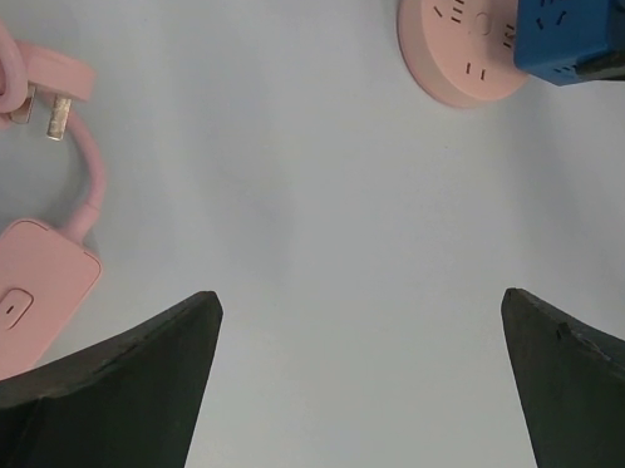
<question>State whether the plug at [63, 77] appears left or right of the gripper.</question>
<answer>left</answer>
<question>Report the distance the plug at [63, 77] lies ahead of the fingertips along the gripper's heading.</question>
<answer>roughly 11.2 cm</answer>
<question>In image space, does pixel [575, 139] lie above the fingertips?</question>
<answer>yes</answer>
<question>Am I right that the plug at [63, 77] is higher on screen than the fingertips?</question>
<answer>yes</answer>
